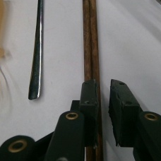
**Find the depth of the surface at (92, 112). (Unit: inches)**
2.8

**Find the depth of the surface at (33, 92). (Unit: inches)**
4.9

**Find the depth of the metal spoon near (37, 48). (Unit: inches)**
5.6

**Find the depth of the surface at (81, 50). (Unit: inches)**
5.4

